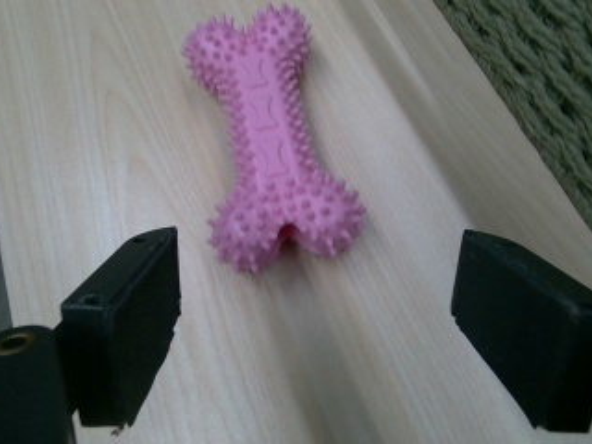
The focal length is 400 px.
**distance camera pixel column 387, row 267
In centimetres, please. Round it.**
17 centimetres

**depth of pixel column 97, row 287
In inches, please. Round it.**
3 inches

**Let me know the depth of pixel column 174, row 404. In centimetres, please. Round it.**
15 centimetres

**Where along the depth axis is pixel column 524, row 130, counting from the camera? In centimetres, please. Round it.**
18 centimetres

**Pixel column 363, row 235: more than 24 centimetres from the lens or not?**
no

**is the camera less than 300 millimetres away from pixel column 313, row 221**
yes

